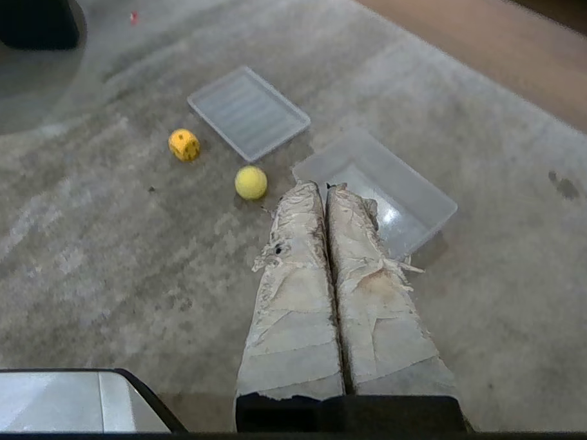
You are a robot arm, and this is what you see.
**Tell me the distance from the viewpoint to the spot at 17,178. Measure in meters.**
0.943 meters

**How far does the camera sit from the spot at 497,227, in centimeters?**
81.4 centimeters

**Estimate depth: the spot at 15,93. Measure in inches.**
43.4 inches

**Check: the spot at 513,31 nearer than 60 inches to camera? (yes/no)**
yes

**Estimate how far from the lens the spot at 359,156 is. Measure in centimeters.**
91.7 centimeters

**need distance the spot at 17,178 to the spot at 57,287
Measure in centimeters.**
32.6 centimeters

